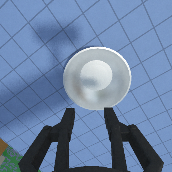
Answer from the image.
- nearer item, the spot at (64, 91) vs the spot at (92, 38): the spot at (92, 38)
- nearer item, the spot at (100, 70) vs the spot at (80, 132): the spot at (100, 70)
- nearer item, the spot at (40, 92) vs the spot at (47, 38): the spot at (47, 38)
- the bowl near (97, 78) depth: 27.1 cm
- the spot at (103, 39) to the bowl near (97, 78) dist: 8.0 cm
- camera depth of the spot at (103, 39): 24.3 cm
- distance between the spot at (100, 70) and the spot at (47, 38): 12.5 cm
